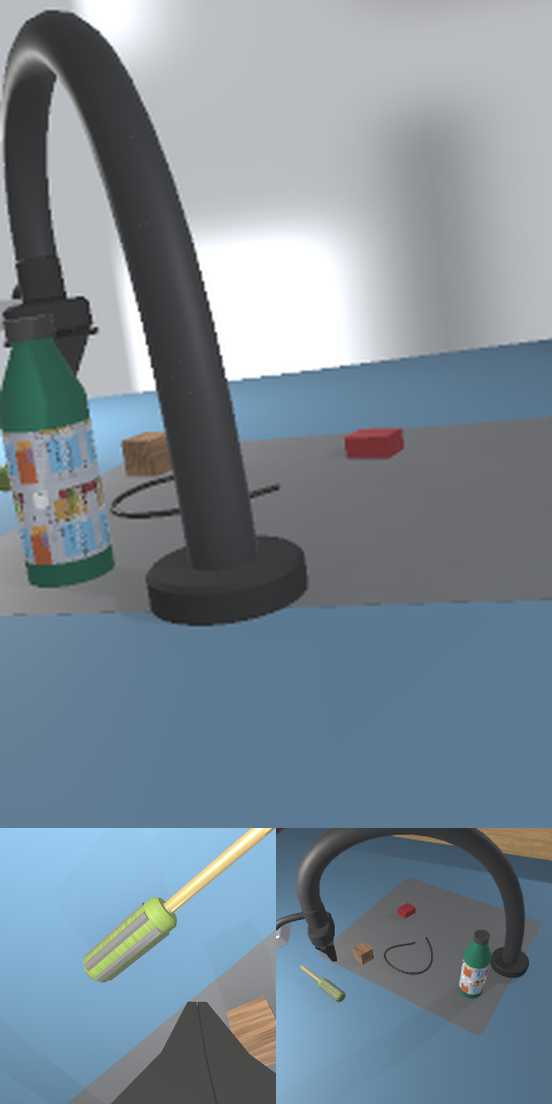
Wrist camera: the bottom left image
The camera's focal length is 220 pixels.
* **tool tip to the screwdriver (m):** 0.057
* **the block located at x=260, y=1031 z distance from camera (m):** 0.159
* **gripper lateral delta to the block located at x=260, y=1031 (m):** right: 0.050
